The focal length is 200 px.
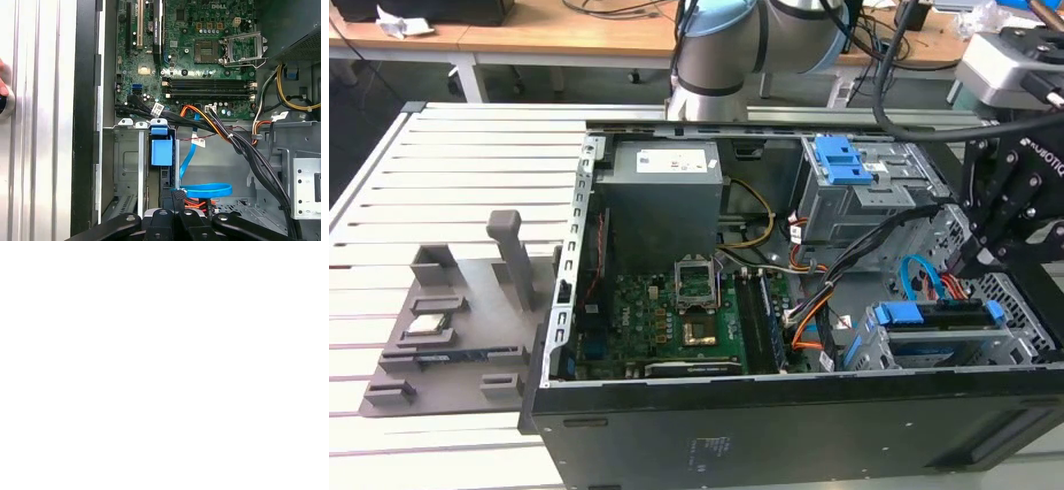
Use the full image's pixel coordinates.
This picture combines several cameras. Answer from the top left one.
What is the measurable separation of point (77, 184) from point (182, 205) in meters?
0.104

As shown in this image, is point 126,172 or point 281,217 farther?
point 126,172

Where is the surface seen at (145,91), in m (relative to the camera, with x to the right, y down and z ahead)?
(-0.024, -0.054, 0.346)

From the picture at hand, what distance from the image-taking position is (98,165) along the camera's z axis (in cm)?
19.4

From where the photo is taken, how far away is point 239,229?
9.9cm

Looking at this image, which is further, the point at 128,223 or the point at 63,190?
the point at 63,190

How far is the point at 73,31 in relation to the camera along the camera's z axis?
0.373 m

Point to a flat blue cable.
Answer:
(205, 190)

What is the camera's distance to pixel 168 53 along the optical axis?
1.149 ft

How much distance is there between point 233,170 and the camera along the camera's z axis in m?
0.358

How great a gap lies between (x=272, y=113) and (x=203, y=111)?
0.131 meters

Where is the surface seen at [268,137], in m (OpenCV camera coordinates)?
(0.170, 0.022, 0.307)

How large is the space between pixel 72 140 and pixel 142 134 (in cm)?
6.8

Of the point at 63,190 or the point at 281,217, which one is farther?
the point at 63,190

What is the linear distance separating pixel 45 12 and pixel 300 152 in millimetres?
478

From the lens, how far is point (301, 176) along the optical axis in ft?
0.646

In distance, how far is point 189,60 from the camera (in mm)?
350

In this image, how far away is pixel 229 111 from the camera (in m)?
0.337
